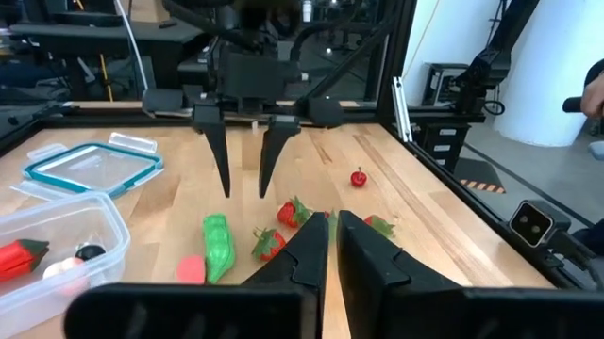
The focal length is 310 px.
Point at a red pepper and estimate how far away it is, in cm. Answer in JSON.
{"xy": [24, 252], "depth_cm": 28.5}
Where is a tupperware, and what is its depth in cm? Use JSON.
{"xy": [76, 220], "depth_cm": 32.9}
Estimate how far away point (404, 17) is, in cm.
61.7
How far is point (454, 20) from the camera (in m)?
3.00
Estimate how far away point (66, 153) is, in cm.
49.5
